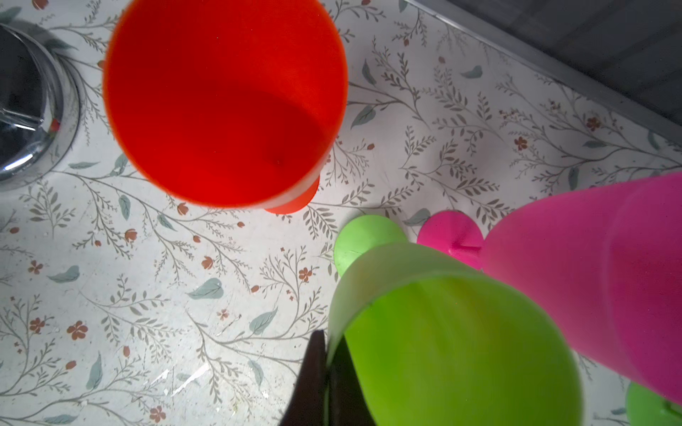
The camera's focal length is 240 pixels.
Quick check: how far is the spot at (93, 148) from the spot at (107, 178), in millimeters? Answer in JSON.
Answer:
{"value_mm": 31}
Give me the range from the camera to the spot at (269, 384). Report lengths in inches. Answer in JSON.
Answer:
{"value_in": 9.2}
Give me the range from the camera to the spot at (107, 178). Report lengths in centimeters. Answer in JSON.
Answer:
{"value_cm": 23.5}
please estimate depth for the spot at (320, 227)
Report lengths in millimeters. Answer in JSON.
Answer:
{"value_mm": 247}
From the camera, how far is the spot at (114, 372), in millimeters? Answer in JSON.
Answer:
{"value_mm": 225}
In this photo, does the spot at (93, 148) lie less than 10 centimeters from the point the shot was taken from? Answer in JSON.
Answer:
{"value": false}
